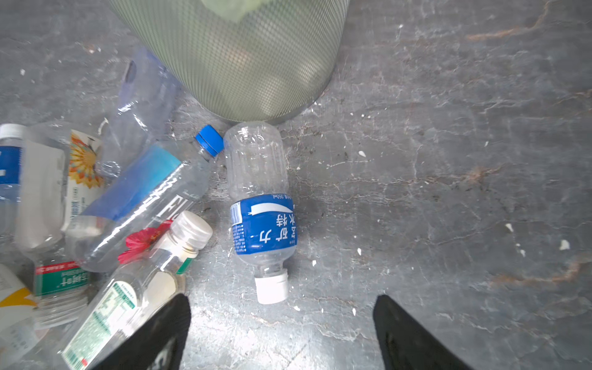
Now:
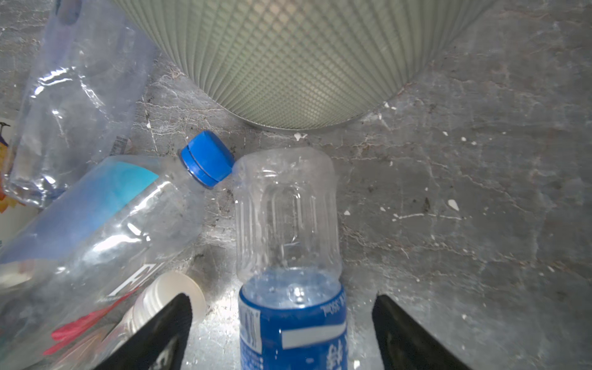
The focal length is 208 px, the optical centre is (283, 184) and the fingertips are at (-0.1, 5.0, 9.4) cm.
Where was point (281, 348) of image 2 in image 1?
[251, 214]
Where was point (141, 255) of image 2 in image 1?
[175, 191]
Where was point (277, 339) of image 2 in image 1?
[249, 210]
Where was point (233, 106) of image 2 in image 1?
[223, 112]
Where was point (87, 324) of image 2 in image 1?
[144, 241]
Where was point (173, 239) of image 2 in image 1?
[192, 184]
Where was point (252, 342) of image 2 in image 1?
[237, 220]
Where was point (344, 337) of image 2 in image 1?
[288, 214]
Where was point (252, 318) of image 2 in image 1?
[237, 207]
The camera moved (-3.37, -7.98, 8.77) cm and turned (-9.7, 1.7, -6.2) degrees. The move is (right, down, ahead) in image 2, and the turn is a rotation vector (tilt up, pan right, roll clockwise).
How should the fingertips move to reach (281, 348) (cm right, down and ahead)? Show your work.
In image 1: (251, 214)
Lens distortion: small
Corrected for the turn = (251, 214) rotated by (9.7, -1.7, 6.2) degrees = (244, 175)
Shift in y = 175 − 348 = -173 px
Pixels from centre = 175 − 184 = -9 px
Depth = (focal length × move down − pixels from centre × move ahead) / shift = (208 × (-7.98) − (-9) × 8.77) / (-173) = (-1659.84 − (-78.93)) / (-173) = -1580.91 / (-173) = 9.1 cm
Right of the camera ≈ -0.1 cm
Down from the camera ≈ 6.8 cm
From the fingertips = (right, down, depth) − fingertips = (-0.1, 6.8, 9.1) − (-0.1, 5.0, 9.4) = (0.0, 1.8, -0.3) cm
If I closed now, would that point be between the fingertips? maybe
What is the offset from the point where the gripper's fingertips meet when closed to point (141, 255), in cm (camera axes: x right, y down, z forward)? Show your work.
In image 1: (175, 191)
Lens distortion: small
Corrected for the turn = (175, 191) rotated by (9.7, -1.7, 6.2) degrees = (167, 143)
Shift in y = 143 − 255 = -112 px
Pixels from centre = 143 − 184 = -41 px
Depth = (focal length × move down − pixels from centre × move ahead) / shift = (208 × (-7.98) − (-41) × 8.77) / (-112) = (-1659.84 − (-359.57)) / (-112) = -1300.27 / (-112) = 11.6 cm
Right of the camera ≈ -7.9 cm
Down from the camera ≈ 3.7 cm
From the fingertips = (right, down, depth) − fingertips = (-7.9, 3.7, 11.6) − (-0.1, 5.0, 9.4) = (-7.8, -1.3, 2.2) cm
If I closed now, would that point be between the fingertips? no
